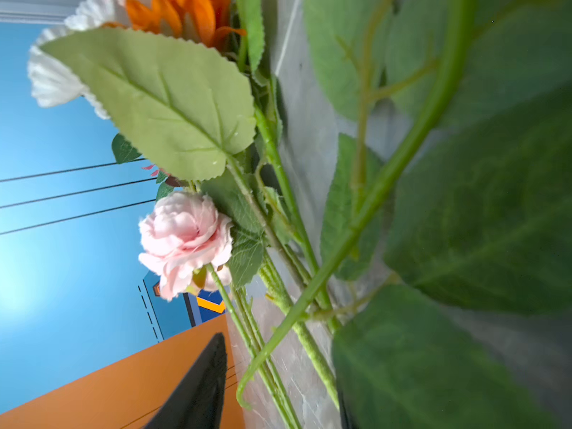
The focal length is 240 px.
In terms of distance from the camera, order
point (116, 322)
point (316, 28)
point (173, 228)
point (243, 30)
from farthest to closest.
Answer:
point (116, 322) > point (173, 228) > point (243, 30) > point (316, 28)

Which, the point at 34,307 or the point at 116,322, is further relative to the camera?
the point at 116,322

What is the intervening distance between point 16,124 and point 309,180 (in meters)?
0.441

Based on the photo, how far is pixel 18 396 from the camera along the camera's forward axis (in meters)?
0.446

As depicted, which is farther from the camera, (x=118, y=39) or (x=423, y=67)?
(x=118, y=39)

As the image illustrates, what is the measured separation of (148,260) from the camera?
15.3 cm

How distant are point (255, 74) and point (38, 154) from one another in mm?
411

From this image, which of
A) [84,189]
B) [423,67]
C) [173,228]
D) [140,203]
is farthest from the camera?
[140,203]

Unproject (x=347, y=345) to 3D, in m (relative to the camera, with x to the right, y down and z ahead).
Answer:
(0.021, 0.041, 0.083)

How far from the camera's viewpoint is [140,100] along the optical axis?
0.392ft

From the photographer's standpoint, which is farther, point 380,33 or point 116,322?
point 116,322

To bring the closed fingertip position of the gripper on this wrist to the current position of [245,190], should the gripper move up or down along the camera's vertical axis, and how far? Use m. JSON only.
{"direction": "up", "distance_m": 0.062}

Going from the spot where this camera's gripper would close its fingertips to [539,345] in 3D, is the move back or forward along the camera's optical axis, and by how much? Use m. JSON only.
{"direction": "back", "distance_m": 0.036}

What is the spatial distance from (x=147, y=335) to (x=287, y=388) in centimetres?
43.4

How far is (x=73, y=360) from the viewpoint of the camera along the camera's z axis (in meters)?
0.475

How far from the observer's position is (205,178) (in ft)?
0.485

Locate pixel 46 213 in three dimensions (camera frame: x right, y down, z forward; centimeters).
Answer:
(-38.1, -0.1, 37.1)

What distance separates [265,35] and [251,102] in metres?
0.036

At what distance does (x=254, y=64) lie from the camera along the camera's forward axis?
4.58 inches

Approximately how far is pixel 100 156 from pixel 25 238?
167mm

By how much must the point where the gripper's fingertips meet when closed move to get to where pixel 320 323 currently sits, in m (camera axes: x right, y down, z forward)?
(0.025, 0.016, 0.057)

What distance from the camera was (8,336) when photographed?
404mm

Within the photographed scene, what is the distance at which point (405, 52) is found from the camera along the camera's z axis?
66 millimetres

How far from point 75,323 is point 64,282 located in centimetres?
8.9

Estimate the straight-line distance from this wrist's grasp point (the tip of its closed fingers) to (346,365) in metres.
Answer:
0.029

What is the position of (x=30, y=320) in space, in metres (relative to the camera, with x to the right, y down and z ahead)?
(-0.447, 0.173, 0.412)

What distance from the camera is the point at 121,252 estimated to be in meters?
0.447
